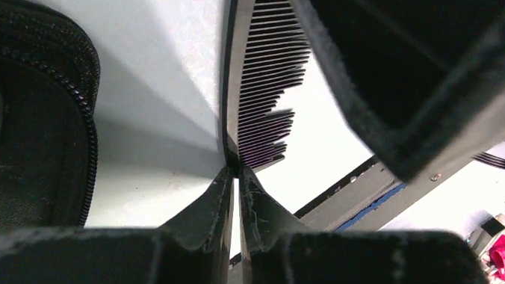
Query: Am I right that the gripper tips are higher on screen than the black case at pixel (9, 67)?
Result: nope
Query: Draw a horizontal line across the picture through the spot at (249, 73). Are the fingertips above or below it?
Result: below
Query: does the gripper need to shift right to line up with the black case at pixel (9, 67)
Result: nope
